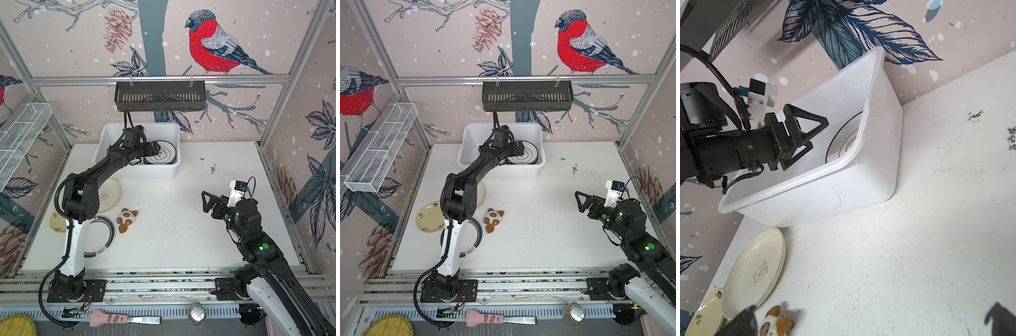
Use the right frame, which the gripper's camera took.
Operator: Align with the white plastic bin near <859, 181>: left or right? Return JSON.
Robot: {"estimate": "left"}
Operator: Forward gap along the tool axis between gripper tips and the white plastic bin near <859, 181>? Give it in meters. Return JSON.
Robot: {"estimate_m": 0.289}
